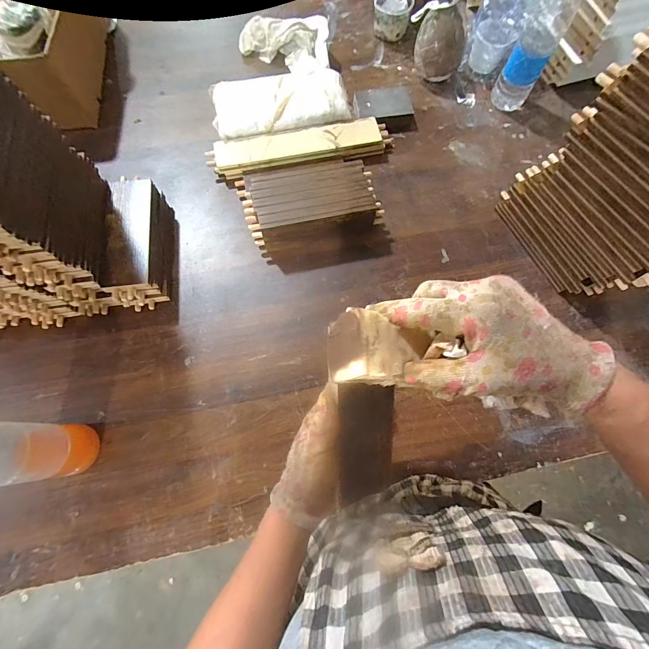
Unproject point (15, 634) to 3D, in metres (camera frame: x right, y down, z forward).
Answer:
(-0.962, 0.966, 1.000)

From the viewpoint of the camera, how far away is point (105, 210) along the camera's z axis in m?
0.481

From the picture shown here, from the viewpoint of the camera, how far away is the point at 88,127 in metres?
0.580

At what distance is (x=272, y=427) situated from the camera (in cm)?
45.3

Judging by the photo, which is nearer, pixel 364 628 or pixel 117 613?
pixel 364 628

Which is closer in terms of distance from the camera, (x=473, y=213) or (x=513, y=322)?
(x=513, y=322)

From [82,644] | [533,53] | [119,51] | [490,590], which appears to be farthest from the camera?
[82,644]

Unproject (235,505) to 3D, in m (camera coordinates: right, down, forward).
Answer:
(-0.116, 0.237, 0.424)

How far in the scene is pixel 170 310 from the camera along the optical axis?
1.647ft

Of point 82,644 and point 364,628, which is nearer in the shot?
point 364,628

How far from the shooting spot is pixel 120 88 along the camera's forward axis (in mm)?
624

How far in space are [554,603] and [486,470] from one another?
295 millimetres

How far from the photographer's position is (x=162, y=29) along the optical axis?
0.660m

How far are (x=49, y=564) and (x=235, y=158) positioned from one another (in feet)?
2.030

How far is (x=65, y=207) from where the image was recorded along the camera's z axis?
40.2cm

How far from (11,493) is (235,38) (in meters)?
0.847

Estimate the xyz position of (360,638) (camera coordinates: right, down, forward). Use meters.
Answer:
(0.020, 0.177, 0.182)

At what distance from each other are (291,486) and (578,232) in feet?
1.617

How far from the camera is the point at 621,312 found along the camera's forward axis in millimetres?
508

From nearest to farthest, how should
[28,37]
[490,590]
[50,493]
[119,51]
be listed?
[490,590] → [50,493] → [28,37] → [119,51]

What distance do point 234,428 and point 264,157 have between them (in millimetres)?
437

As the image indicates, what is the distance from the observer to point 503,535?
0.733 feet

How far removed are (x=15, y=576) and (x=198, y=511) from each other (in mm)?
221
